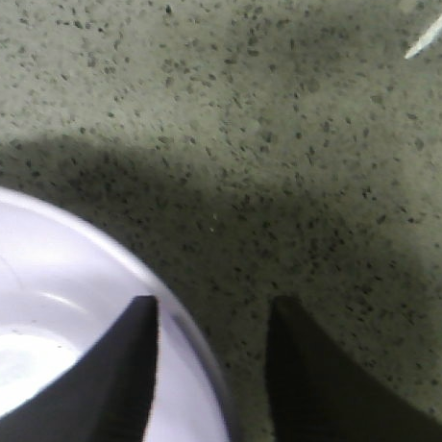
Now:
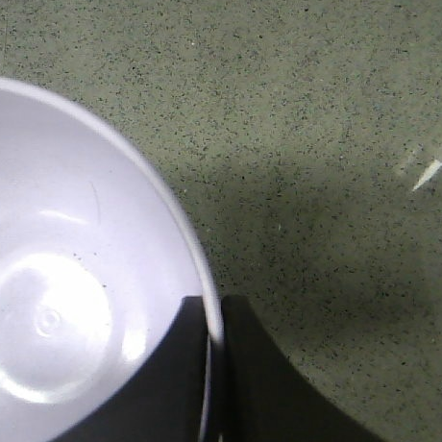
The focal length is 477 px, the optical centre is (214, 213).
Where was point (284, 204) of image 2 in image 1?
[267, 73]
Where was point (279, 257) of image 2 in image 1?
[257, 194]
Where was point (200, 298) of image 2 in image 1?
on the gripper
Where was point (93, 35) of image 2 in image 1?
out of view
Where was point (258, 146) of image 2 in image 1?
out of view
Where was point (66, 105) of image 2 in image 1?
moved
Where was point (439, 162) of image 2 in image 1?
out of view
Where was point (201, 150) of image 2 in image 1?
out of view
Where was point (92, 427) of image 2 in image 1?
on the gripper
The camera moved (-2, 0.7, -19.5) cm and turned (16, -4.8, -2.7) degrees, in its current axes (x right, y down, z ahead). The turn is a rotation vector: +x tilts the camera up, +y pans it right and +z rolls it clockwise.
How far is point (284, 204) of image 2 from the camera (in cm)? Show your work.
Same point in image 1: (267, 73)
Lens distortion: small
With the camera's turn undone = (267, 73) rotated by (-16, 4.8, 2.7) degrees = (308, 213)
Shift in x = 308 - 284 = 24 px
Pixels from centre = 308 - 214 = 94 px
Depth = (focal length × move right - pixels from centre × move ahead) / shift = (477 × (-2) - 94 × (-19.5)) / 24 = (-954 - (-1833)) / 24 = 879 / 24 = 36.6 cm
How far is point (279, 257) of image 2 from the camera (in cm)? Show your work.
Same point in image 1: (257, 194)
Lens distortion: small
With the camera's turn undone = (257, 194) rotated by (-16, 4.8, 2.7) degrees = (297, 333)
Shift in y = 333 - 257 = 76 px
Pixels from centre = 333 - 213 = 120 px
Depth = (focal length × move down - pixels from centre × move ahead) / shift = (477 × 0.7 - 120 × (-19.5)) / 76 = (333.9 - (-2340)) / 76 = 2673.9 / 76 = 35.2 cm
